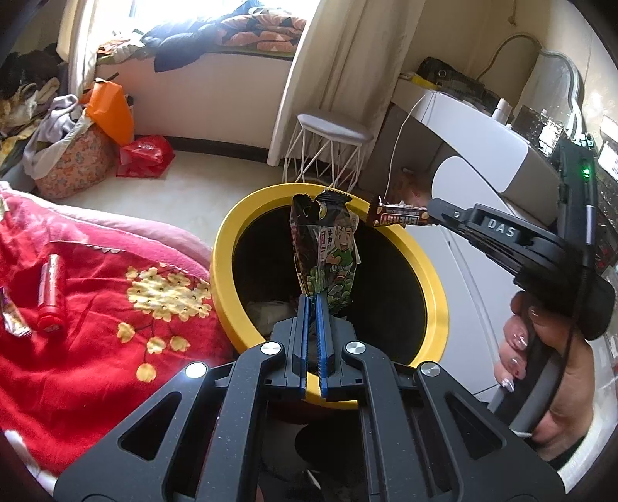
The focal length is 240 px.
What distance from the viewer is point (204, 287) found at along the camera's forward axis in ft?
0.762

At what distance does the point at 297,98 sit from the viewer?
0.926m

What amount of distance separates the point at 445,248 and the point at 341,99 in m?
0.901

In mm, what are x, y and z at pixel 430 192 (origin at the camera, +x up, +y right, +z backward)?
(245, 552, -966)

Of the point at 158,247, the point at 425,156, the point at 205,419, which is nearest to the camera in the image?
the point at 205,419

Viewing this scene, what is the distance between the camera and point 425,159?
1225mm

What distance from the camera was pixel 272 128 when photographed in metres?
1.227

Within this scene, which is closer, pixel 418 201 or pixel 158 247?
pixel 158 247

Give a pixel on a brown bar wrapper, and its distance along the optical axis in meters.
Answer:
(399, 217), 0.218 meters

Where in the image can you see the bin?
[228, 238]

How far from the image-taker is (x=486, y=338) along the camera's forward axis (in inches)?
13.92

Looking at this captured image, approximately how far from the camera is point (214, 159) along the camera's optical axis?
1294mm

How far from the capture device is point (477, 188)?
45.4 centimetres

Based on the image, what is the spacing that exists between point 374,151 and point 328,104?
0.372 meters

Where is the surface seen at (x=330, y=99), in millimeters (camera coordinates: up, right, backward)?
(735, 111, -1024)

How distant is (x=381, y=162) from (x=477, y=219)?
128.4cm

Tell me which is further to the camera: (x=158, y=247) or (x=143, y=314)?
(x=158, y=247)

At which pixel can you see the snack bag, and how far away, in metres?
[327, 255], 0.136 metres

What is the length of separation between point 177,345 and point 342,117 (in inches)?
44.65

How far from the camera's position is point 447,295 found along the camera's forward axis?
0.508 metres
